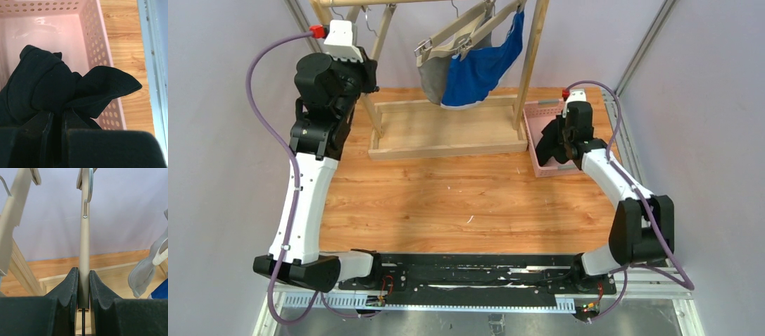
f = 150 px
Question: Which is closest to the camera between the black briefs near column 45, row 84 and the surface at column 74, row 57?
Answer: the black briefs near column 45, row 84

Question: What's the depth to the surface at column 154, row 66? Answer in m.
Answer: 0.412 meters

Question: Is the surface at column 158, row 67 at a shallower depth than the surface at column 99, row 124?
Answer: no

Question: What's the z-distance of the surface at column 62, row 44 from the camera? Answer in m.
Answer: 0.316 meters

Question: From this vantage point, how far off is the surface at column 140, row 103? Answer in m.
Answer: 0.355 meters

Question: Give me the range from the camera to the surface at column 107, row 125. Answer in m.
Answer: 0.285 meters

